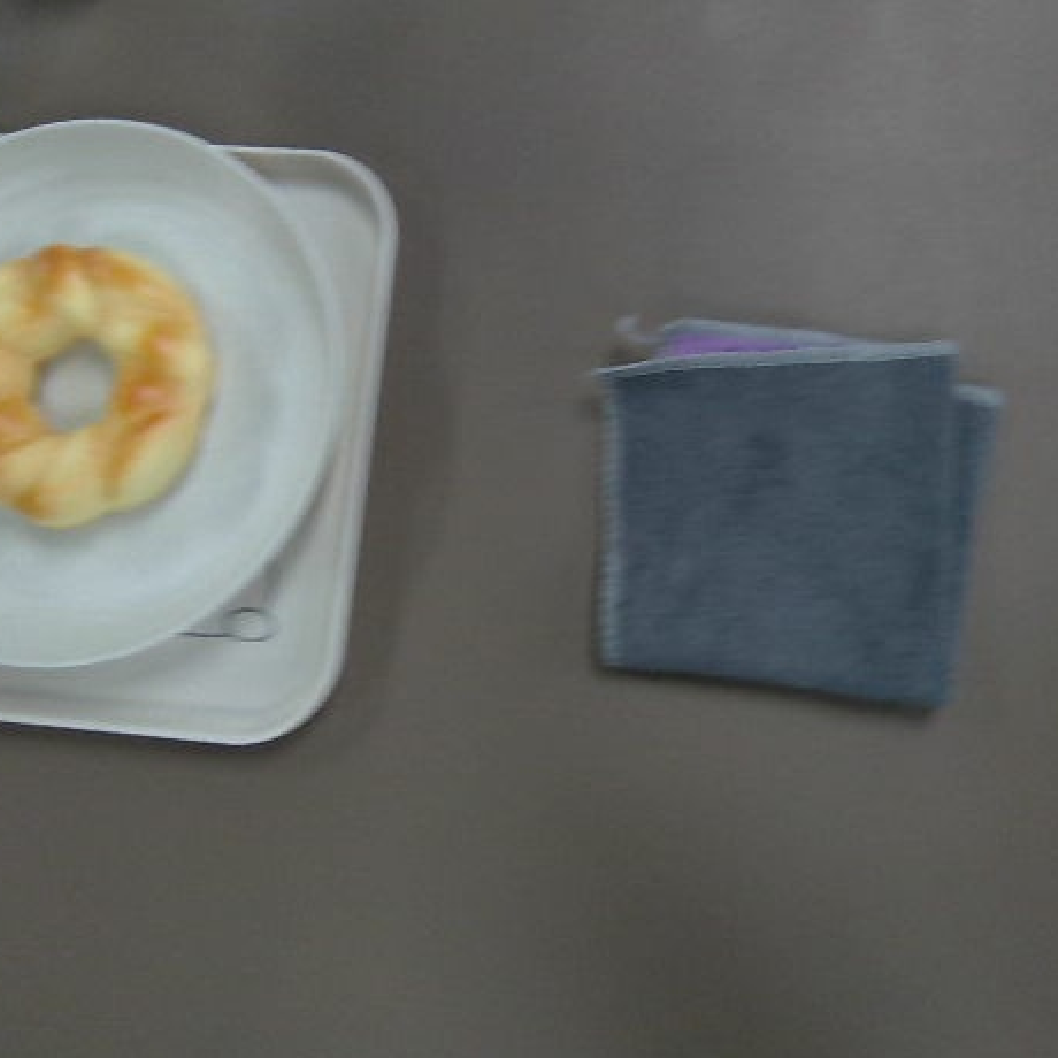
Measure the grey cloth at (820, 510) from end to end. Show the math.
Actual span ≈ 12.9 cm
Edges: (603, 483), (971, 529)
Span in pixels = √((971 - 603)² + (529 - 483)²) = 371 px
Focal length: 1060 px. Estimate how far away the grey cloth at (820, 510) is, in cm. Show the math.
Depth = focal length · actual span / span in pixels = 1060 · 12.9 / 371 = 36.9 cm
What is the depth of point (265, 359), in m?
0.394
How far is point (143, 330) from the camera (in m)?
0.385
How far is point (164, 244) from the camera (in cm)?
40.2
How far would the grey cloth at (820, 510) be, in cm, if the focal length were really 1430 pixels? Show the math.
Depth = focal length · actual span / span in pixels = 1430 · 12.9 / 371 = 49.7 cm
